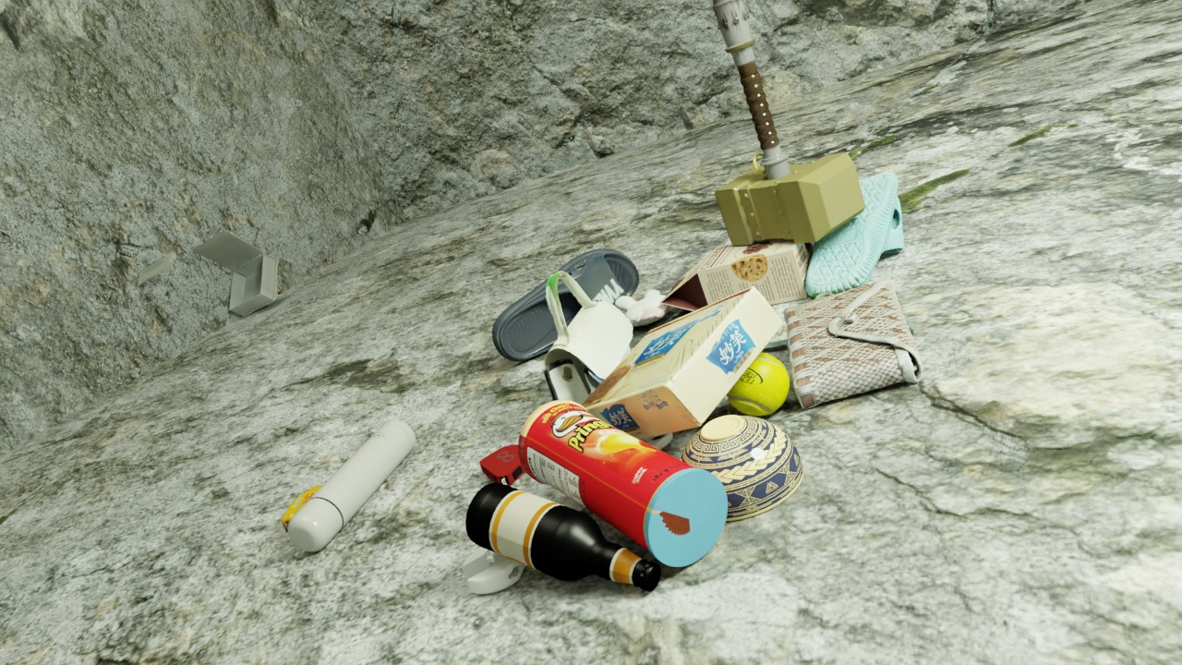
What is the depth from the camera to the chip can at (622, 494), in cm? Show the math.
Edges: (530, 414), (718, 539)
True size parallel to the image plane ≈ 20.2 cm
Apparent size = √((718 − 530)² + (539 − 414)²) = 226 px
Focal length ≈ 850 px
Depth = focal length × true size ÷ apparent size = 850 × 20.2 ÷ 226 = 76.0 cm
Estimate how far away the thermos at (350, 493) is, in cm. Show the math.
Edges: (409, 425), (295, 544)
True size parallel to the image plane ≈ 20.3 cm
Apparent size = √((409 − 295)² + (544 − 425)²) = 165 px
Depth = focal length × true size ÷ apparent size = 850 × 20.3 ÷ 165 = 104.6 cm
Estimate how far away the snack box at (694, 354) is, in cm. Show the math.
Edges: (756, 287), (626, 431)
True size parallel to the image plane ≈ 20.2 cm
Apparent size = √((756 − 626)² + (431 − 287)²) = 194 px
Depth = focal length × true size ÷ apparent size = 850 × 20.2 ÷ 194 = 88.5 cm
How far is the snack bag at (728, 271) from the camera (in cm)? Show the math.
Edges: (671, 288), (805, 277)
True size parallel to the image plane ≈ 19.1 cm
Apparent size = √((805 − 671)² + (288 − 277)²) = 134 px
Depth = focal length × true size ÷ apparent size = 850 × 19.1 ÷ 134 = 121.2 cm
